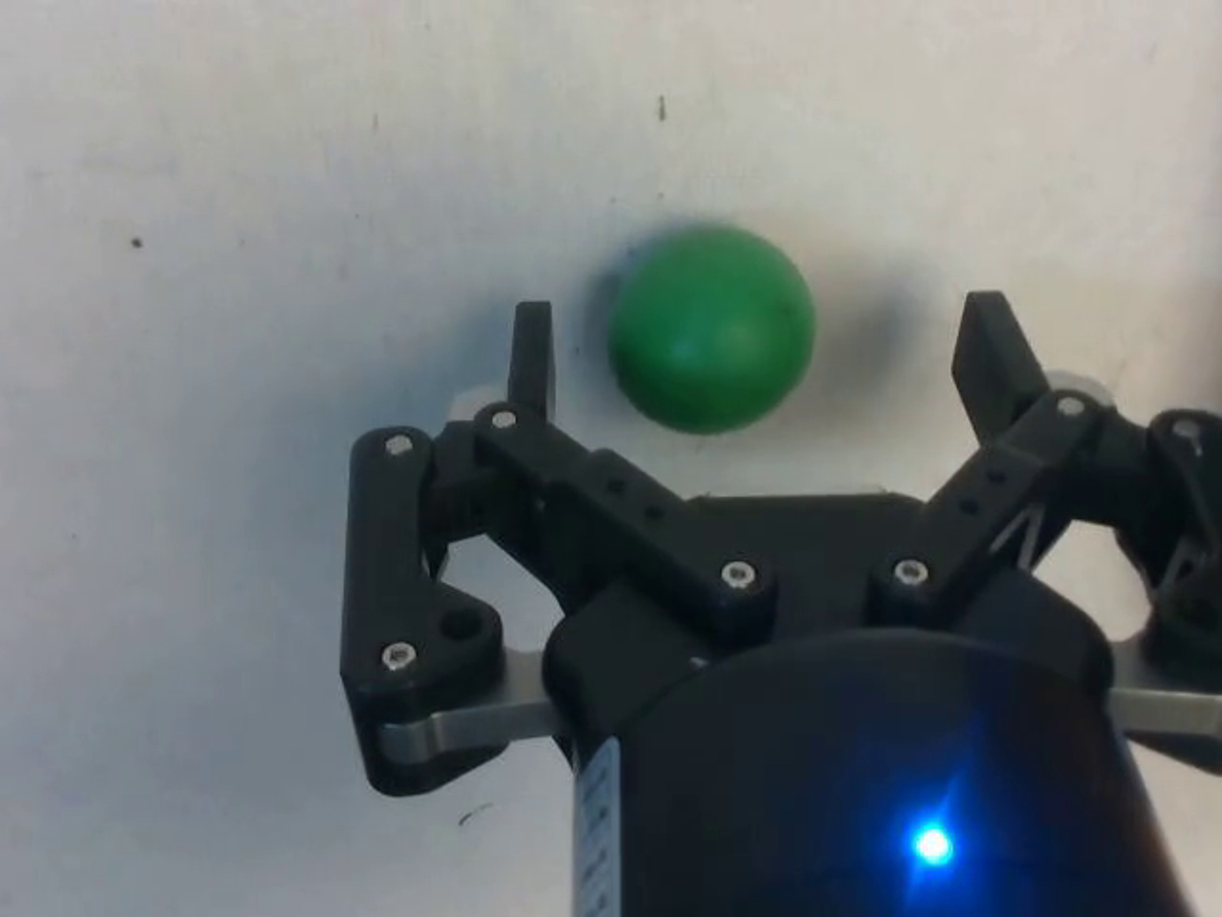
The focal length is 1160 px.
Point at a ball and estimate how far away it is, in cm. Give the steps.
Location: (711, 342)
Endpoints: (636, 405), (786, 256)
Apparent span = √((786 - 636)² + (405 - 256)²) = 211 px
True span ≈ 4.2 cm
Depth = focal length · true span / apparent span = 1160 · 4.2 / 211 = 23.1 cm
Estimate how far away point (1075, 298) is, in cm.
26.3
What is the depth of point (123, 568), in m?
0.304
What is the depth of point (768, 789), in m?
0.107
